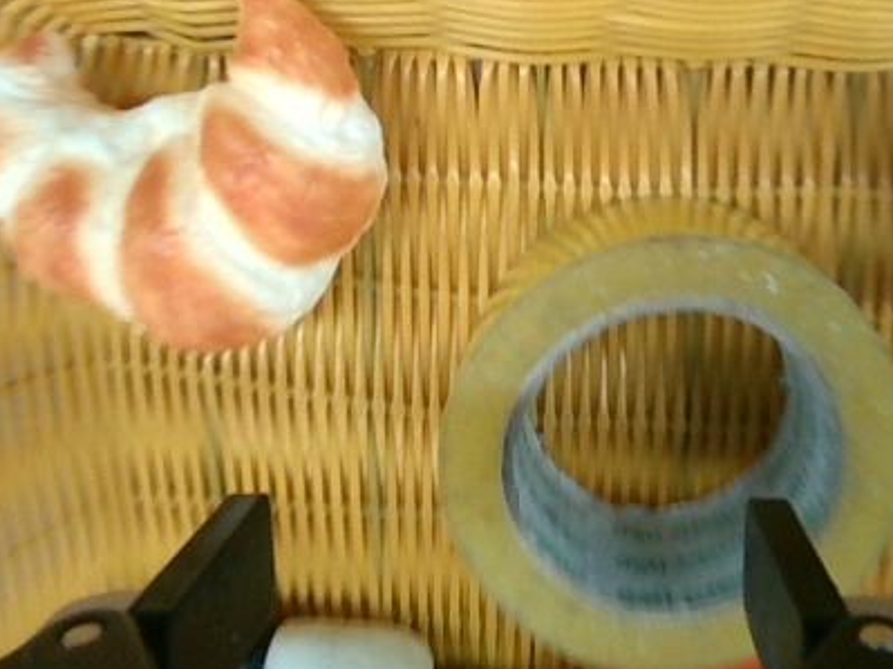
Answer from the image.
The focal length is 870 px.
[request] Would the tape be left of centre in a horizontally flipped copy of this image?
[reply] Yes.
[request] To make the centring error on the tape worse, should the camera be rotated left or right?
[reply] Left.
